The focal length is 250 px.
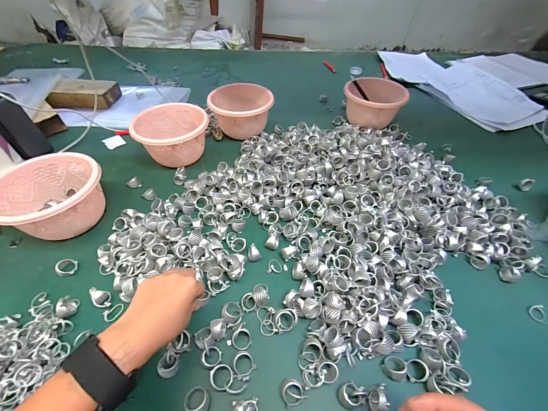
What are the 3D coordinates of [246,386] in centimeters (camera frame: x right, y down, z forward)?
(-3.1, 20.2, 27.7)

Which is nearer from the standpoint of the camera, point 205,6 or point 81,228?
point 81,228

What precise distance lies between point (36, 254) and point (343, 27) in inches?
96.10

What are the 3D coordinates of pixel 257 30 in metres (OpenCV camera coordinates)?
(-0.100, -1.072, 1.516)

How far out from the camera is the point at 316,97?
77.2 cm

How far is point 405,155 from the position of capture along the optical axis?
48.3 centimetres

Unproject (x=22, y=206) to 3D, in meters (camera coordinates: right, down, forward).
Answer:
(-0.413, 0.002, 0.406)

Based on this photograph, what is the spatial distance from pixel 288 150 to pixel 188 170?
0.22 m

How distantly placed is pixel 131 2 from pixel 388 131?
1955mm

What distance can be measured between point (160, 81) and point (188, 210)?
59.7 centimetres

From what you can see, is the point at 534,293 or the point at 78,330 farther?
the point at 534,293

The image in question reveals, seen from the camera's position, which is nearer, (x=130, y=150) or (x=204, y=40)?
(x=130, y=150)

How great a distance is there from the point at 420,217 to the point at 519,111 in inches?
23.94

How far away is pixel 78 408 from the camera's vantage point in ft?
0.58

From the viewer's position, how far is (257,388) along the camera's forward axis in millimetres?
279

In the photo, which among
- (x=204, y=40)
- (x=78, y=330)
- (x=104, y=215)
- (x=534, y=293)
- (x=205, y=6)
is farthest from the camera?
(x=205, y=6)

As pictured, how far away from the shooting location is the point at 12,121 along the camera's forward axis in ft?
1.64

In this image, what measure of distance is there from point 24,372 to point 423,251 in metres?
0.54

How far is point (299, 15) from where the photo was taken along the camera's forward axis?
205.1 cm

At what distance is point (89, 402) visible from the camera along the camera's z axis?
0.598 ft

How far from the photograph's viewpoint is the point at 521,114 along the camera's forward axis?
0.67 metres

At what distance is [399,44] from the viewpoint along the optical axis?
75.41 inches

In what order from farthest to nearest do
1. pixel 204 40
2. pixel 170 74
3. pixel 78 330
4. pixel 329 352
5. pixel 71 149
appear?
1. pixel 204 40
2. pixel 170 74
3. pixel 71 149
4. pixel 78 330
5. pixel 329 352
